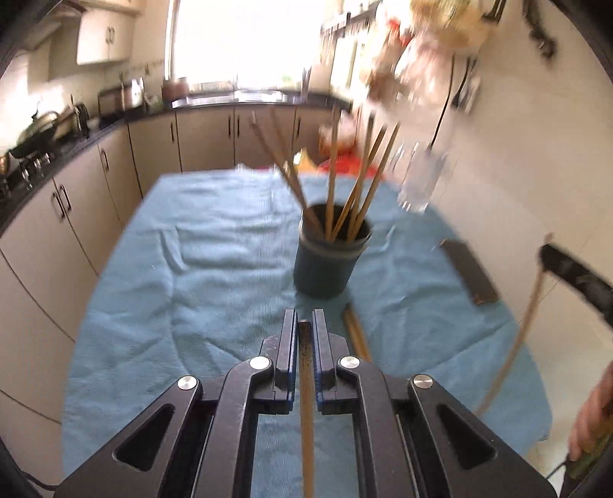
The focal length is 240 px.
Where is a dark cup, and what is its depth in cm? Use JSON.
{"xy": [324, 265], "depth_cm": 26.0}
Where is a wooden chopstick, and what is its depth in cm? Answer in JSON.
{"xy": [333, 154], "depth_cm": 25.9}
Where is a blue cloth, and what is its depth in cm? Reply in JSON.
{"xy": [194, 286], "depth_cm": 28.8}
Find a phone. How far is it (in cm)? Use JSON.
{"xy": [475, 279], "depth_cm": 36.1}
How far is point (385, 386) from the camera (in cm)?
6.6
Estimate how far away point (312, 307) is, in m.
0.293
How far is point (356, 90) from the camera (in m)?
1.139
